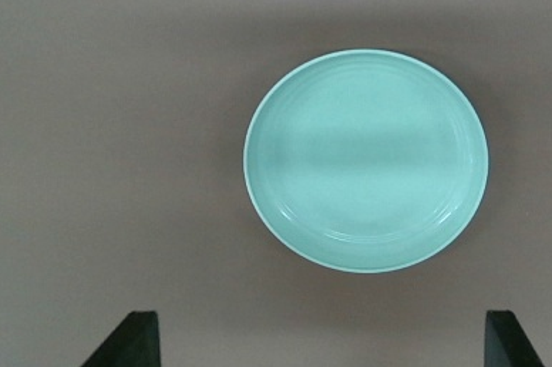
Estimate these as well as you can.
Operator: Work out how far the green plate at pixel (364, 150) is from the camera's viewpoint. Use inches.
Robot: around 18 in
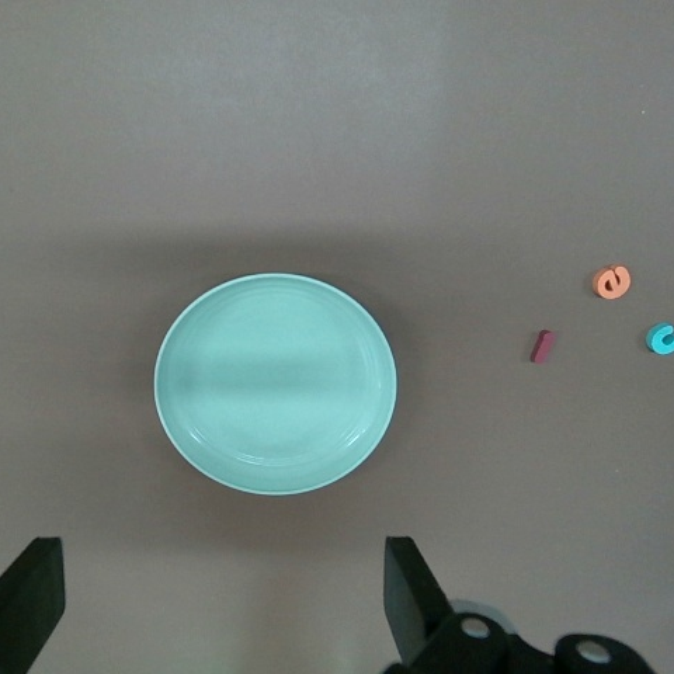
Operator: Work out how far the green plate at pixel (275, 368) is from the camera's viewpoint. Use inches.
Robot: around 18 in
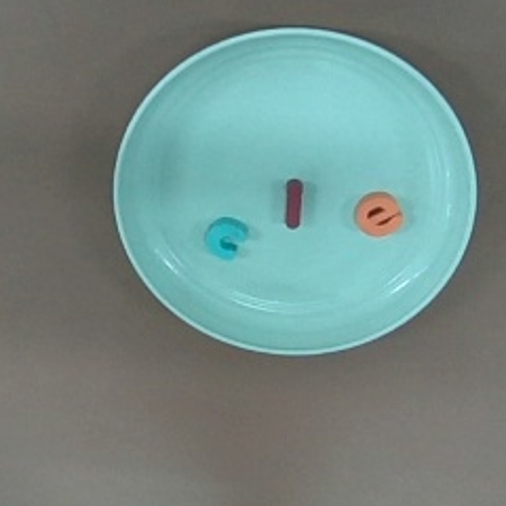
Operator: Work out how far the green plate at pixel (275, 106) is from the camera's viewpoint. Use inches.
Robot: around 17 in
